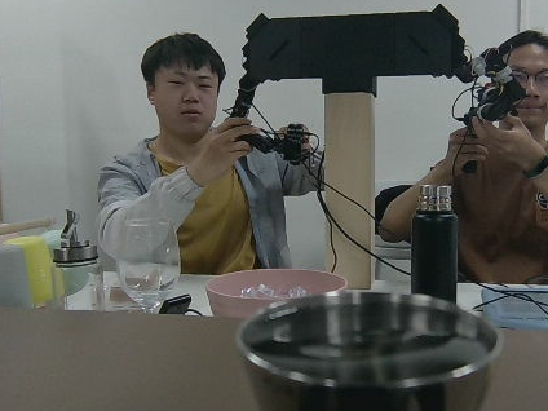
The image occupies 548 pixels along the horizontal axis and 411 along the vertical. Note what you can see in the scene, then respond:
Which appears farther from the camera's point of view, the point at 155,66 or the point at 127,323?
the point at 155,66

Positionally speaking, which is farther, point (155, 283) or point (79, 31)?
point (79, 31)

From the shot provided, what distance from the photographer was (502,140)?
1250 mm

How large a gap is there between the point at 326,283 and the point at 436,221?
186mm

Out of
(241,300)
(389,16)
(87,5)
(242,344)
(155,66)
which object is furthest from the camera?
(87,5)

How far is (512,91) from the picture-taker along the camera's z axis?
3.812 feet

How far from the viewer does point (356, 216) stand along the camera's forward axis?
119.4 centimetres

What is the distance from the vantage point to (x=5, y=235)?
883 millimetres

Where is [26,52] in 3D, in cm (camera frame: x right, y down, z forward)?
(-108.5, -67.3, 272.8)

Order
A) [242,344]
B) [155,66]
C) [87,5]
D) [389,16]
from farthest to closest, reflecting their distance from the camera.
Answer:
[87,5]
[155,66]
[389,16]
[242,344]

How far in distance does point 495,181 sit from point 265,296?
2.884 feet

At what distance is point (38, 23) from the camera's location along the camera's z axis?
2.706 metres

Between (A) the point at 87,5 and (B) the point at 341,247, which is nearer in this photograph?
(B) the point at 341,247

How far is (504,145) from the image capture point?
4.111 feet

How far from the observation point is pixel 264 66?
4.018 feet

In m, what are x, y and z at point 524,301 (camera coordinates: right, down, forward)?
(0.402, 0.155, 0.941)

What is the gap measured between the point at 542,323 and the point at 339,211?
1.554 ft

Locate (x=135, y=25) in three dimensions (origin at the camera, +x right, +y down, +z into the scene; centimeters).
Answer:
(-59.0, -76.9, 262.1)

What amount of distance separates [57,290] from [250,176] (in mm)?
848

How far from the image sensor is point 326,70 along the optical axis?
46.86 inches

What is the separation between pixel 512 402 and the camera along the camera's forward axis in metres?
0.405

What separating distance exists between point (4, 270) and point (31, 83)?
2.195m

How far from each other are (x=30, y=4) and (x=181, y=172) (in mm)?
1890
